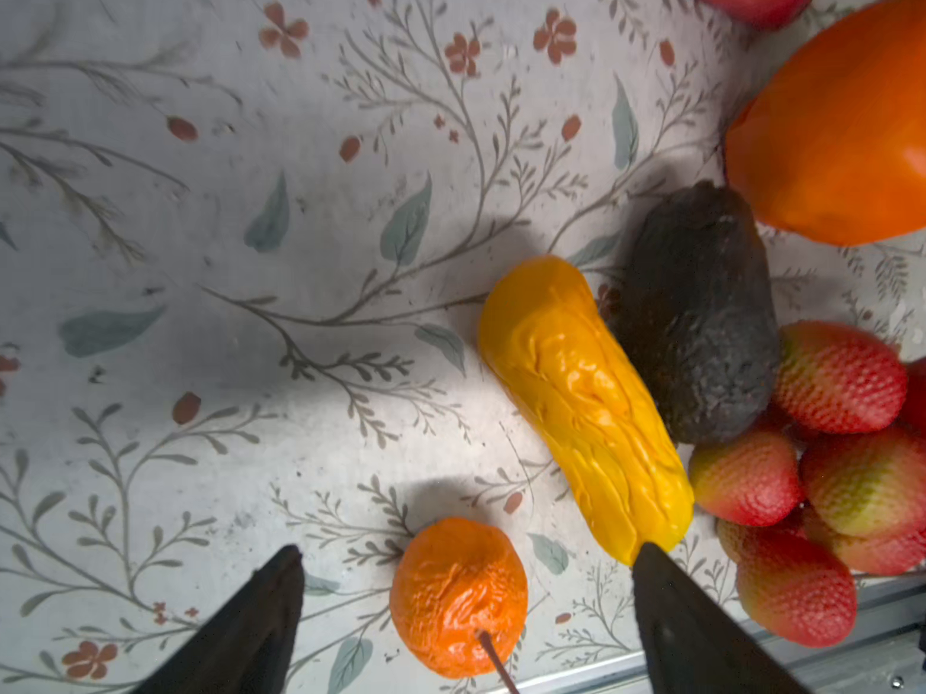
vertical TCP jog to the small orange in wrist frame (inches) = 1.9 down
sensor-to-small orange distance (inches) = 5.4
